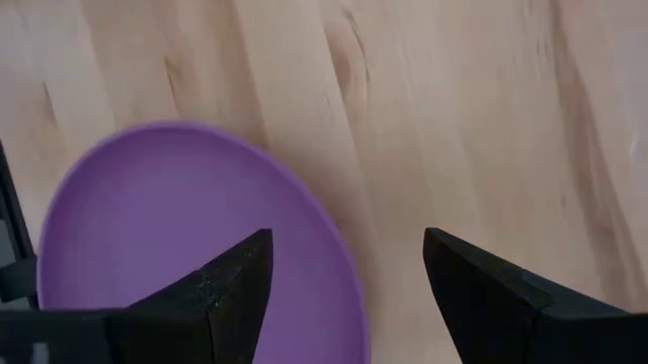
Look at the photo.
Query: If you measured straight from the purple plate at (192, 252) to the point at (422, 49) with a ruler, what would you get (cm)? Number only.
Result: 16.3
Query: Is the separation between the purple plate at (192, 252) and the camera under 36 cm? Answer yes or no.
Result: yes
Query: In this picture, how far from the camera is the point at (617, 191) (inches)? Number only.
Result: 5.1
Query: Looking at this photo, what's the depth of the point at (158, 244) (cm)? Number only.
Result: 19.4
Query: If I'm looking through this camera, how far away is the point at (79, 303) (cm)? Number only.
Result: 20.6
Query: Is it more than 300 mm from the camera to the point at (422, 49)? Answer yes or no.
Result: no
